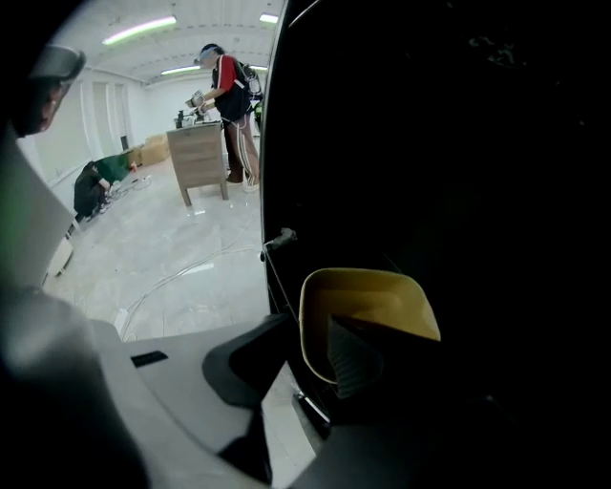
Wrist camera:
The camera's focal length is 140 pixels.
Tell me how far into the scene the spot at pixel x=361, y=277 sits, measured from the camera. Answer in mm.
153 millimetres.
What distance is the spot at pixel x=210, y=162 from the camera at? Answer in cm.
99.3 centimetres.
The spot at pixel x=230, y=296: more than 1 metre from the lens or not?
No.
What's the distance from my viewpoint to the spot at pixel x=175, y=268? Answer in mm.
758 millimetres.
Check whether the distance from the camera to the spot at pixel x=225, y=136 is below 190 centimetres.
Yes.
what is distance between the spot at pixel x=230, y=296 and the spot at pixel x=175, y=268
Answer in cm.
46.2 centimetres.
